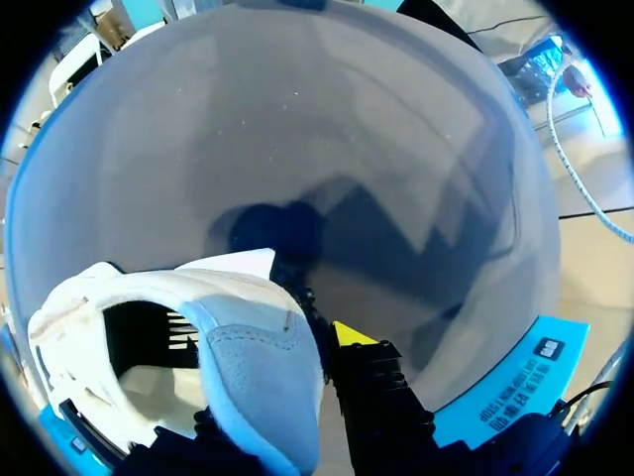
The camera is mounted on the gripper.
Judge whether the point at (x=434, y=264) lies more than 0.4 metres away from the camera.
no

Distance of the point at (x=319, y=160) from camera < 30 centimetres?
yes

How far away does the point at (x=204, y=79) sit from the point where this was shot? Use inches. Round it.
It's 5 inches away.

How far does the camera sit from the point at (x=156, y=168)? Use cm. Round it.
The camera is 13 centimetres from the point at (x=156, y=168).

